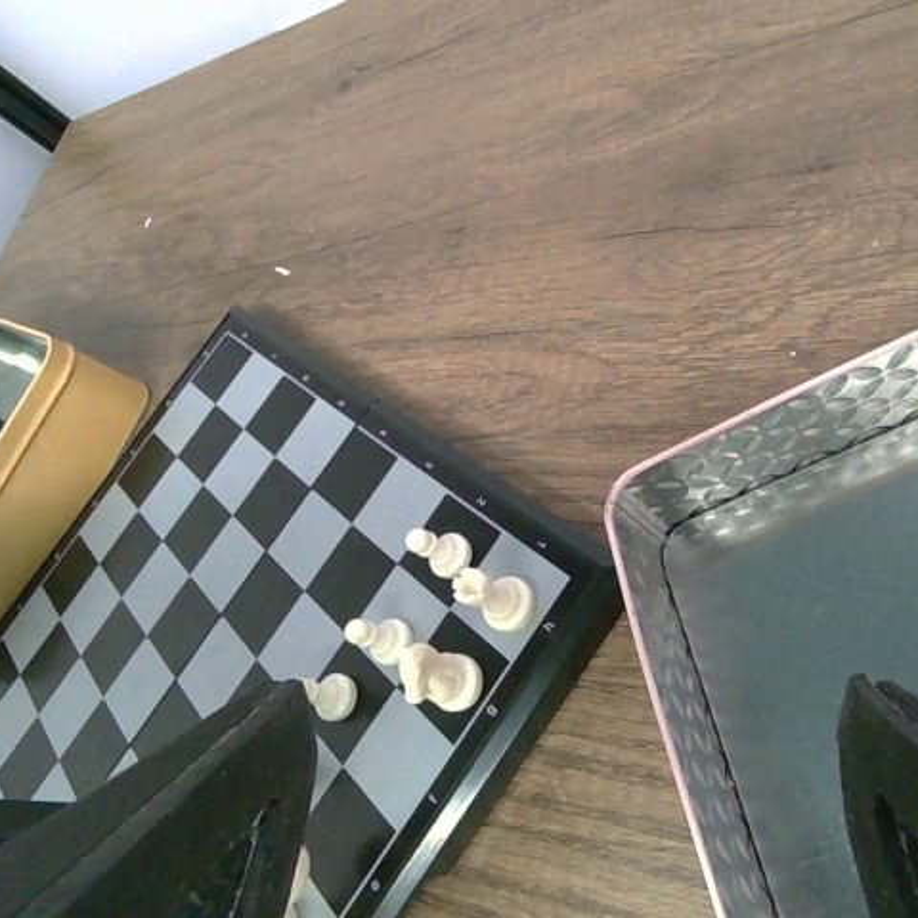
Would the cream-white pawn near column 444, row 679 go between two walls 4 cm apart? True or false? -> true
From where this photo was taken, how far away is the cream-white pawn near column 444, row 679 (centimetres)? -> In this image, the depth of the cream-white pawn near column 444, row 679 is roughly 22.8 cm.
